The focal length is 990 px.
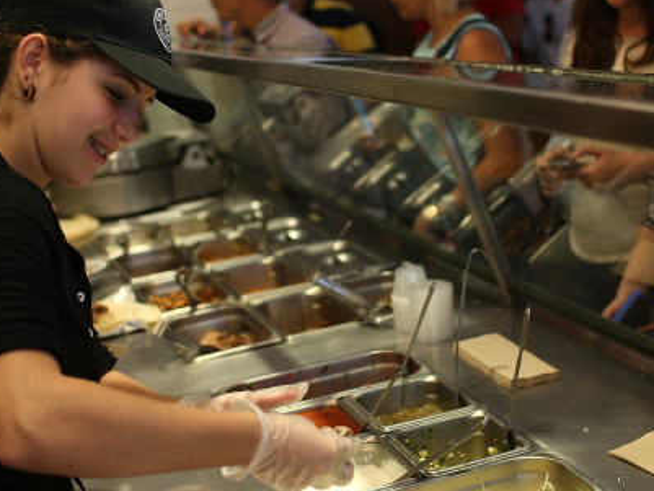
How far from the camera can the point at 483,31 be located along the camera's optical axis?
345 cm

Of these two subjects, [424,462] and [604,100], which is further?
[424,462]

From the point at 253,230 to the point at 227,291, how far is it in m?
0.70

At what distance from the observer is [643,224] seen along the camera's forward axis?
244 cm

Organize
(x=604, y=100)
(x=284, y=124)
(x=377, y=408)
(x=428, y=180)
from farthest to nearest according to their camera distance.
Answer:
(x=284, y=124) → (x=428, y=180) → (x=377, y=408) → (x=604, y=100)

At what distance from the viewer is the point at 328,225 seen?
3.90 m

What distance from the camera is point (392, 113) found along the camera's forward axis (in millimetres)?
3404

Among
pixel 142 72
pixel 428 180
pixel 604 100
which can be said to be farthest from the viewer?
pixel 428 180

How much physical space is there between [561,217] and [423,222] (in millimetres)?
718

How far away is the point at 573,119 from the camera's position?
1174 millimetres

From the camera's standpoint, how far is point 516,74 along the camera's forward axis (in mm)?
1621

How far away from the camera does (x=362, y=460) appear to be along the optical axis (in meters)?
2.12

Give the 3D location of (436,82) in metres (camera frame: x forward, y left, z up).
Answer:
(1.57, -0.17, 0.26)

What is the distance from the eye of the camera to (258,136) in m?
4.51

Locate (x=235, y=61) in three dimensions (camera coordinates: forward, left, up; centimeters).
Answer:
(259, 24, 48)

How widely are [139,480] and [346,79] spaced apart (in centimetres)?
94

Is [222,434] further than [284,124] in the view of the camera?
No

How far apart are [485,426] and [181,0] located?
13.7ft

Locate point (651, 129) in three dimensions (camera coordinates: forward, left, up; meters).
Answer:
(1.04, -0.35, 0.12)

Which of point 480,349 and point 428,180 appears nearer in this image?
point 480,349

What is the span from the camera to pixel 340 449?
4.84ft

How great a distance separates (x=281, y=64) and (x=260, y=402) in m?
0.79

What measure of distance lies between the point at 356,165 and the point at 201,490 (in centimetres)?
253
